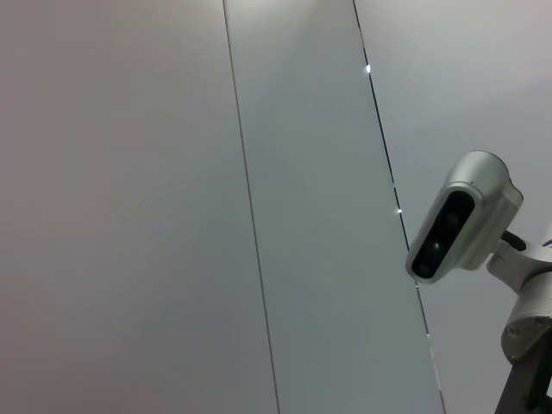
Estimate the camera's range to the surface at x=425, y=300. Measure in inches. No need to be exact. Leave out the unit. 37
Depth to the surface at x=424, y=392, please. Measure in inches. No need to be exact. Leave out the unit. 34
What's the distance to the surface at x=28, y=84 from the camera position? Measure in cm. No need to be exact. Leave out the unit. 50
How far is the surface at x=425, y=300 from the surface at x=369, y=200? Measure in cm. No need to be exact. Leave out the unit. 21
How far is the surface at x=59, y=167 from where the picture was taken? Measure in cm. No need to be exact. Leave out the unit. 49
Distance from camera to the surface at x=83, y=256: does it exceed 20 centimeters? Yes
